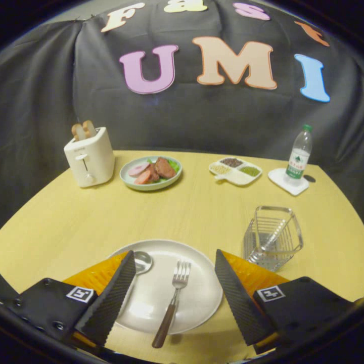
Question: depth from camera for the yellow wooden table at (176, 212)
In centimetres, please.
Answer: approx. 39.3 centimetres

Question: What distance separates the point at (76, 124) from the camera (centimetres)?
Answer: approx. 46.6 centimetres

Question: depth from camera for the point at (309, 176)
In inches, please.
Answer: approx. 19.7 inches

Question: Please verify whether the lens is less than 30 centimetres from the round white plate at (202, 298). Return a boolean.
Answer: true

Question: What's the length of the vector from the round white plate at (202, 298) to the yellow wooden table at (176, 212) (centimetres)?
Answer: approx. 23.7 centimetres

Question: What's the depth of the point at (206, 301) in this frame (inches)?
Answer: approx. 7.5 inches

